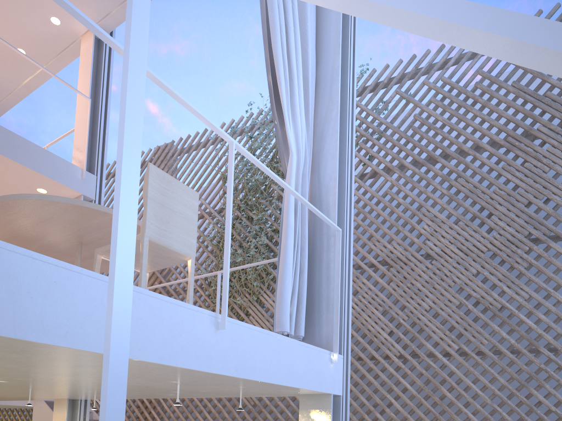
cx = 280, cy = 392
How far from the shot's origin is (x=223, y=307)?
48.3 inches

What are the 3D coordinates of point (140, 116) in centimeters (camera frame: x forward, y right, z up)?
(36, -11, 22)

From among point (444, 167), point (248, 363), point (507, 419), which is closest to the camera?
point (248, 363)

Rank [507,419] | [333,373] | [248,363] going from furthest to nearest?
[507,419], [333,373], [248,363]

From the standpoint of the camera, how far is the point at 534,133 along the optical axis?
315 cm

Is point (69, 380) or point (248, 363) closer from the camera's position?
point (248, 363)

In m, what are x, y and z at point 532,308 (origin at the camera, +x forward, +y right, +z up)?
(3.06, 1.70, 0.57)

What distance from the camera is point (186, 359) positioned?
113 centimetres

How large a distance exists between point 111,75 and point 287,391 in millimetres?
2853

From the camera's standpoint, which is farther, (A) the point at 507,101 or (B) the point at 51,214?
(A) the point at 507,101

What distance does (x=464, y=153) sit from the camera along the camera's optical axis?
11.4 ft

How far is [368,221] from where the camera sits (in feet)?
16.7

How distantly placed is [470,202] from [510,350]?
2075 millimetres

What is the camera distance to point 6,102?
377 cm

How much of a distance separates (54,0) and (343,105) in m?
1.39

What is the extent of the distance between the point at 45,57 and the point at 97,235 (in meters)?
2.84

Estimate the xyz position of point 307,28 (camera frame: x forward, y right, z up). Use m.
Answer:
(1.86, 0.11, 1.50)

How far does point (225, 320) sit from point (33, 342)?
500 mm

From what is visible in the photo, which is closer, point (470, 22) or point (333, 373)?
point (470, 22)

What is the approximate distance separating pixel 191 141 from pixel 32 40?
5.89 ft

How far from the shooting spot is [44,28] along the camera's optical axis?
306 centimetres

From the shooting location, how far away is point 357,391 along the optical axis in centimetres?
359

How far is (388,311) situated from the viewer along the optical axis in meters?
3.53
